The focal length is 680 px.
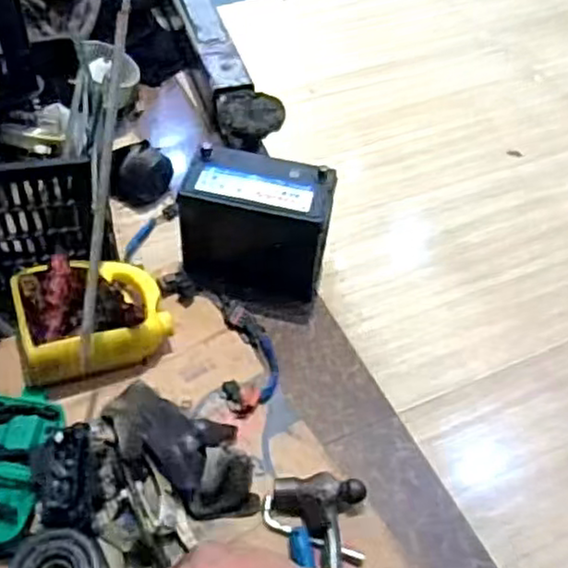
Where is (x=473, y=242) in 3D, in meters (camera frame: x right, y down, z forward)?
(0.361, -0.082, 1.337)

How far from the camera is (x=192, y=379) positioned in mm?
1049

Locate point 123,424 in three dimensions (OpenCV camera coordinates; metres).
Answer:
(-0.225, 0.195, 0.945)

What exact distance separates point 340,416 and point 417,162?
67.5 centimetres

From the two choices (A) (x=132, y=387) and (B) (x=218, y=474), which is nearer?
(B) (x=218, y=474)

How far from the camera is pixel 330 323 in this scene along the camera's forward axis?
1.157m

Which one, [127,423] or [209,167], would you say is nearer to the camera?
[127,423]

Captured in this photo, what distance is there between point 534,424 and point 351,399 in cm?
28.4

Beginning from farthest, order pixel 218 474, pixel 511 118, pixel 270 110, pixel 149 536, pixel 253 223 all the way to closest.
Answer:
1. pixel 511 118
2. pixel 270 110
3. pixel 253 223
4. pixel 218 474
5. pixel 149 536

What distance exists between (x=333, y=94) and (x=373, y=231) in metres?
0.366

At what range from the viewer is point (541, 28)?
1647mm

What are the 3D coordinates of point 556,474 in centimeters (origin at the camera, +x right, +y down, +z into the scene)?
(39.0, 27.2, 102.5)

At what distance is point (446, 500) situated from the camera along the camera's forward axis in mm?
999

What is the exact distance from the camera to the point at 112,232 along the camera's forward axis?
123.4 cm

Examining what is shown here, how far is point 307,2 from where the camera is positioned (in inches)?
71.14

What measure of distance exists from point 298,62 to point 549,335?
90.3cm

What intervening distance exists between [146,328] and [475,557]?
0.551 meters

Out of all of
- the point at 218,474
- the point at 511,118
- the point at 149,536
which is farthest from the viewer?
the point at 511,118

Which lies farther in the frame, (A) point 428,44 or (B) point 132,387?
(A) point 428,44

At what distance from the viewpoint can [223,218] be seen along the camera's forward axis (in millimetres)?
1159

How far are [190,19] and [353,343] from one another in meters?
0.840

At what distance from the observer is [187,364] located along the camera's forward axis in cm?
106.6

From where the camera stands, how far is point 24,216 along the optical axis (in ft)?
3.373
